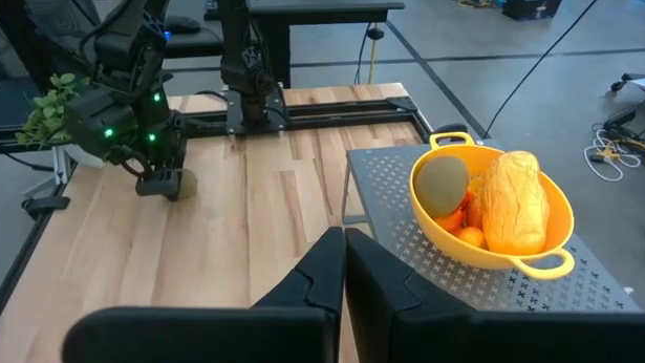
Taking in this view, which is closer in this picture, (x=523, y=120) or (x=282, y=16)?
(x=282, y=16)

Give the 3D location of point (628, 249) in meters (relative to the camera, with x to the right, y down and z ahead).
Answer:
(1.457, 0.322, 1.631)

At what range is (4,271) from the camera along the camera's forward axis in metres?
0.528

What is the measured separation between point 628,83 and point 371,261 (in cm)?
376.1

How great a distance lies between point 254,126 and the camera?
74.7 cm

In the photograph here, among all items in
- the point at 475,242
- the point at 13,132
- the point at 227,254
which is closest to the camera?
the point at 475,242

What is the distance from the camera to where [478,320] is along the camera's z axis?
3.5 centimetres

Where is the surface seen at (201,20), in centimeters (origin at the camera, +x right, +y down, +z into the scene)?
(-37.9, -50.5, 105.8)

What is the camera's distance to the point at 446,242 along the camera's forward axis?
1.007ft

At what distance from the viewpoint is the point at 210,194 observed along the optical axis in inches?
24.65

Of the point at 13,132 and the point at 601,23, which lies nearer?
the point at 13,132

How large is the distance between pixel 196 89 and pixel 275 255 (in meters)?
2.337

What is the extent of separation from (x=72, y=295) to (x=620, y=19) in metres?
5.475

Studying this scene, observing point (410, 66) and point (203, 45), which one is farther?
point (410, 66)

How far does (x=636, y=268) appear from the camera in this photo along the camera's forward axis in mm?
1555

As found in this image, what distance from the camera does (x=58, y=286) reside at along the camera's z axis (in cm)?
48.4

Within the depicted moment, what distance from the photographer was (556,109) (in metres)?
2.529

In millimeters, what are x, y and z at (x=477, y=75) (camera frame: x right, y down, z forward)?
(1309, -898, 2882)

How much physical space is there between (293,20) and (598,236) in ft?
5.777

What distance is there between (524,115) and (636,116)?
2.440ft

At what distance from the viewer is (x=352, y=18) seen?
1.026 meters

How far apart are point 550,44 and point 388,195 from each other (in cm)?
393.2

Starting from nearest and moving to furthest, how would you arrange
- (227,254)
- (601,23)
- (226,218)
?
(227,254)
(226,218)
(601,23)
